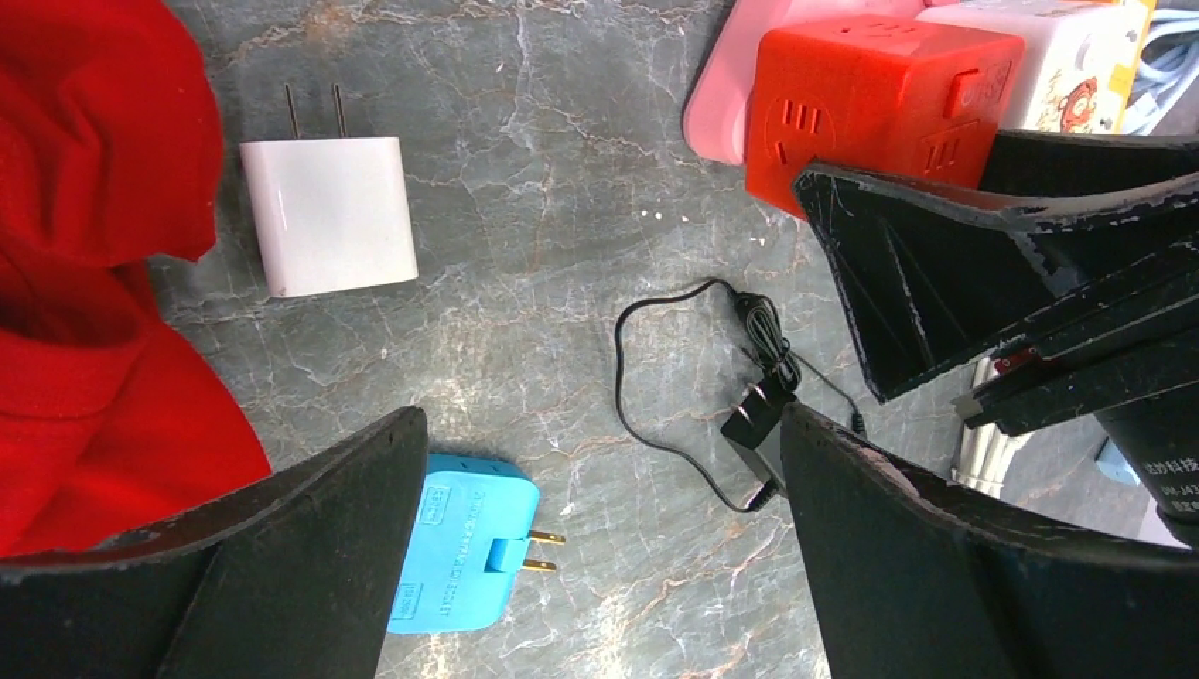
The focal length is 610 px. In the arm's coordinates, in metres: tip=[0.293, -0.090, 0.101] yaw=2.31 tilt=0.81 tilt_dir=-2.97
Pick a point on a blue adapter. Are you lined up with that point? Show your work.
Blue adapter: at (472, 536)
Where the gripper would land, going straight down: (479, 343)
Error right in the image: about -0.011 m
Error up in the image: about -0.070 m
Image right, in the arm's axes = (cos(yaw), sin(yaw)) = (cos(2.31), sin(2.31)) = (-0.674, 0.739)
Image up, in the arm's axes = (-sin(yaw), cos(yaw)) = (-0.739, -0.674)
Move = error right * image right + error up * image up = -0.011 * (-0.674, 0.739) + (-0.070) * (-0.739, -0.674) = (0.059, 0.039) m
Target = tip + move = (0.293, -0.090) + (0.059, 0.039) = (0.352, -0.051) m
Length of the move = sqrt(0.059^2 + 0.039^2) = 0.071 m
Lined up (within 0.02 m)? 0.071 >= 0.02, so no
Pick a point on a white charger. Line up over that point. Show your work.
White charger: at (327, 183)
Where the gripper would land, going straight down: (479, 343)
Error right in the image: about -0.049 m
Error up in the image: about 0.057 m
Image right, in the arm's axes = (cos(yaw), sin(yaw)) = (cos(2.31), sin(2.31)) = (-0.674, 0.739)
Image up, in the arm's axes = (-sin(yaw), cos(yaw)) = (-0.739, -0.674)
Move = error right * image right + error up * image up = -0.049 * (-0.674, 0.739) + 0.057 * (-0.739, -0.674) = (-0.009, -0.075) m
Target = tip + move = (0.293, -0.090) + (-0.009, -0.075) = (0.284, -0.165) m
Length of the move = sqrt((-0.009)^2 + (-0.075)^2) = 0.076 m
Lined up before moving (within 0.02 m)? 0.076 >= 0.02, so no
